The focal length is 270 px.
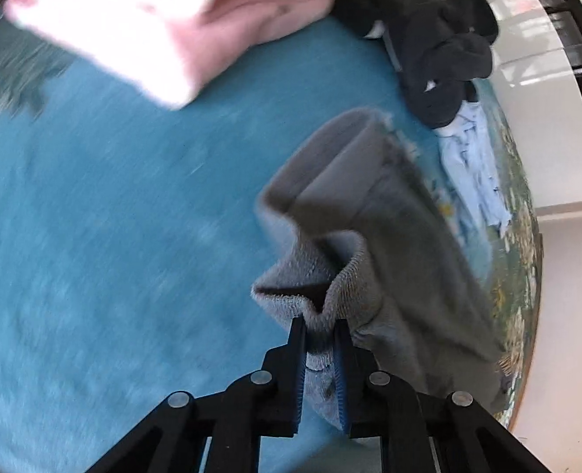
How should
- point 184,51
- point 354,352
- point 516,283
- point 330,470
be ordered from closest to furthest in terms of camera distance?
point 354,352 → point 184,51 → point 330,470 → point 516,283

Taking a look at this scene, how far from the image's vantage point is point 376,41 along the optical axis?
298 millimetres

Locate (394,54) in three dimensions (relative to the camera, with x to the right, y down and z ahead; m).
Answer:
(0.118, -0.225, 0.256)

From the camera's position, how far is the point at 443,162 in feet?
1.07

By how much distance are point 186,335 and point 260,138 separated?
132mm

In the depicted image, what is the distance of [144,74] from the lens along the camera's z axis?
123mm

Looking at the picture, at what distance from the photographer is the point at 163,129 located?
5.47 inches

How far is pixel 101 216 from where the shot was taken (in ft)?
0.38

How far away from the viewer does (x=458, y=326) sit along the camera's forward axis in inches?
10.86

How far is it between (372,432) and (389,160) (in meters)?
0.20

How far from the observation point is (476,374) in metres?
0.31

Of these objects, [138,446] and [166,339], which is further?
[166,339]

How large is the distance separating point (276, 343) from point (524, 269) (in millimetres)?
978

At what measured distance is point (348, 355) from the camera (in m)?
0.08

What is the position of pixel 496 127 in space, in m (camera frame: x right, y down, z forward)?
(0.685, -0.390, 0.669)

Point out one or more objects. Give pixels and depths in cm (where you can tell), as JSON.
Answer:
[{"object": "teal blanket", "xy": [114, 231], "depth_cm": 11.8}, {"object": "black garment", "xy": [439, 55], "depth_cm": 21.8}, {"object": "folded pink garment", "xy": [171, 20]}, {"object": "grey sweatshirt", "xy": [382, 227], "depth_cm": 20.6}]

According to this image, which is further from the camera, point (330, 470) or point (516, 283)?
point (516, 283)

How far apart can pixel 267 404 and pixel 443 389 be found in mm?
298
